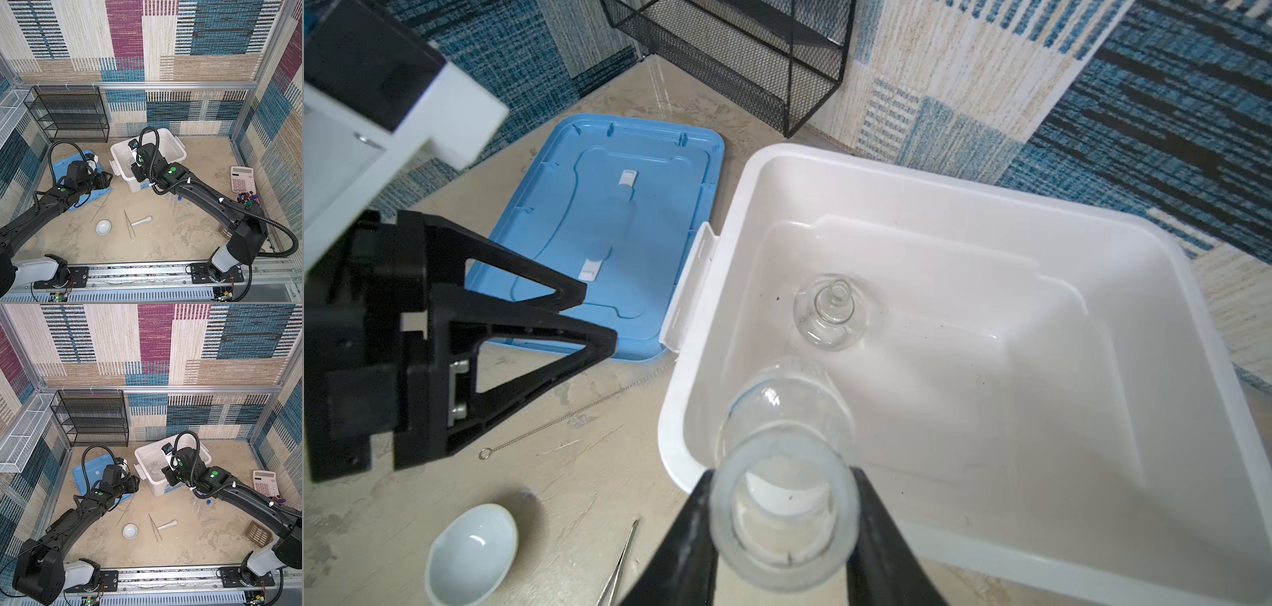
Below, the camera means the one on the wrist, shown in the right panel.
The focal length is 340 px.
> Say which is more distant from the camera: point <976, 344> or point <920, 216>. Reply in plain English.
Between point <920, 216> and point <976, 344>, the one that lies farther from the camera is point <976, 344>.
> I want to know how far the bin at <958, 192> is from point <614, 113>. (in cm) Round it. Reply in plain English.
The vector from the bin at <958, 192> to point <614, 113> has a length of 51 cm.
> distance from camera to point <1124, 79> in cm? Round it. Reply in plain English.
From where the picture was taken, point <1124, 79> is about 32 cm away.
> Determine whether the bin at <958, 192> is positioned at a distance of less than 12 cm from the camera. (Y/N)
N
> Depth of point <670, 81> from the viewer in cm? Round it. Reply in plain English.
Point <670, 81> has a depth from the camera of 57 cm.
